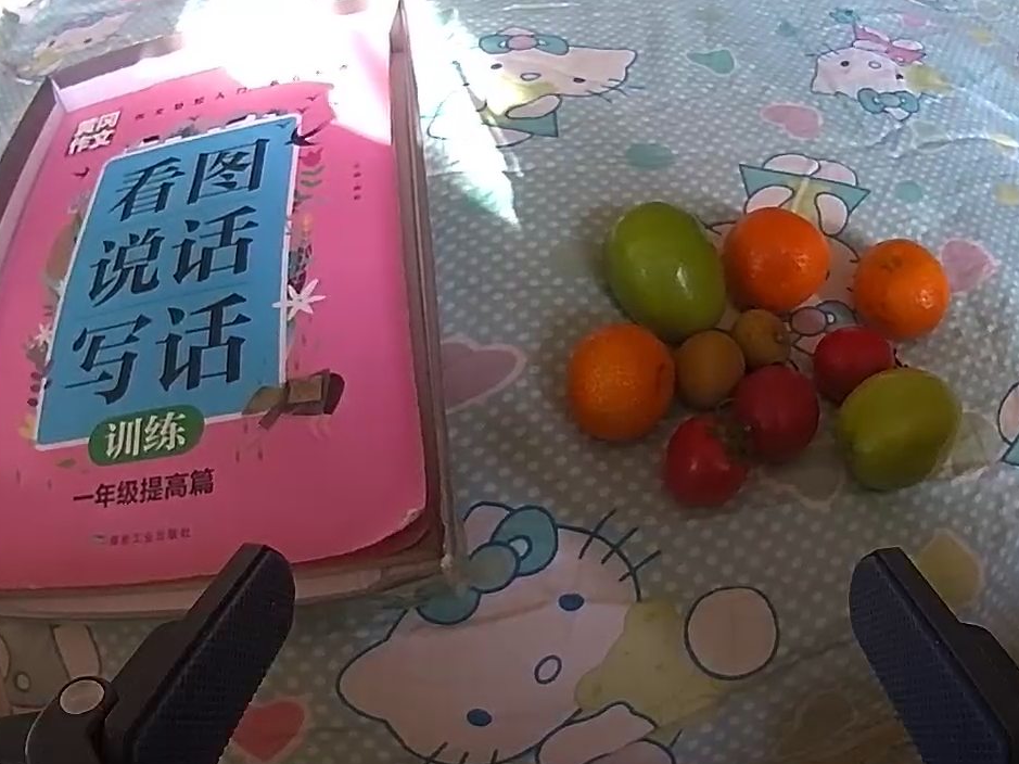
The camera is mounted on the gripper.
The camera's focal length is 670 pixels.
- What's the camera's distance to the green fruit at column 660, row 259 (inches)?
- 9.0 in
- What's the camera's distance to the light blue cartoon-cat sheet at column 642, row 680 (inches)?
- 7.1 in
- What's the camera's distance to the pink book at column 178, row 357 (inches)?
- 8.5 in
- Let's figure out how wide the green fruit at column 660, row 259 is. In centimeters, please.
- 4.0 cm
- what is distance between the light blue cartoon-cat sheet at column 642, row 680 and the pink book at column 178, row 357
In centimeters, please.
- 19.4 cm
